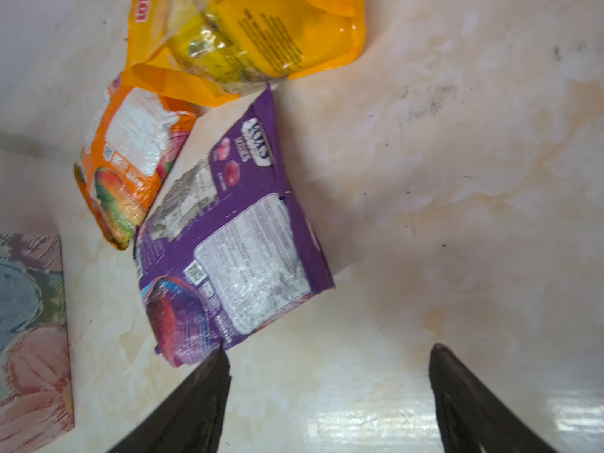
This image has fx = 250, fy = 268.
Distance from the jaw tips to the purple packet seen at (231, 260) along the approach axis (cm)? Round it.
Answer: 6
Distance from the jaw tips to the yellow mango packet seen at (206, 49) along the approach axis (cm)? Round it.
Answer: 12
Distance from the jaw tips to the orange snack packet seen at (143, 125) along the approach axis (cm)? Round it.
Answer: 16
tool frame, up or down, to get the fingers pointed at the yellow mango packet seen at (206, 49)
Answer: up
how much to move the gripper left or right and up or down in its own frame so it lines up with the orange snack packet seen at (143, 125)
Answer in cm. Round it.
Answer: 15 left / 5 up
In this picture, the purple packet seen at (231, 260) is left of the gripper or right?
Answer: left
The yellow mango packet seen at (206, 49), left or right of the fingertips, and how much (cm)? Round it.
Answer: 7 left
